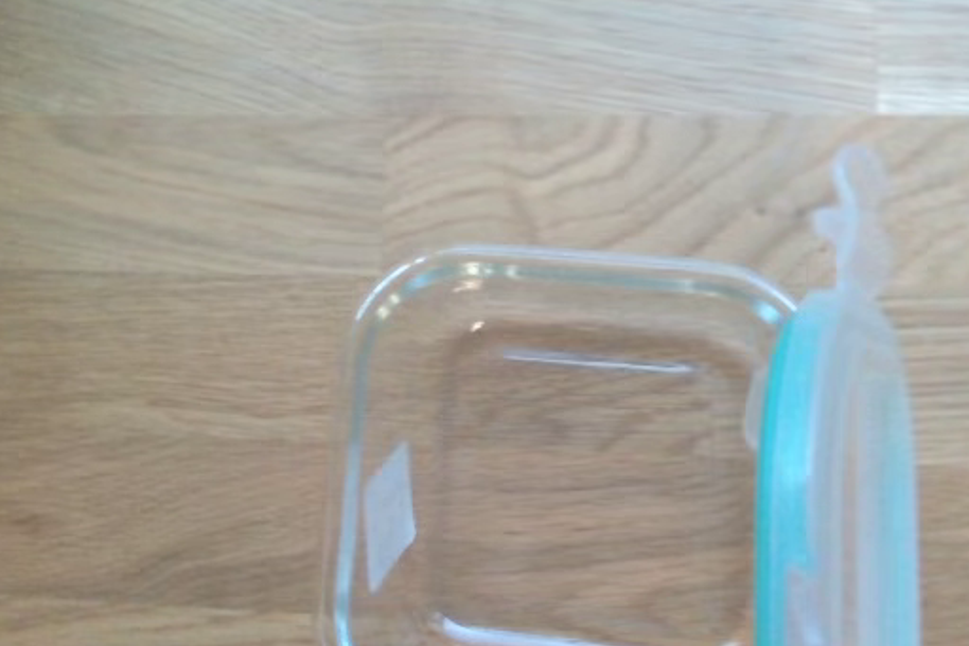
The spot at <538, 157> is 0.0 cm above the work surface.
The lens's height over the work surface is 34.2 cm.
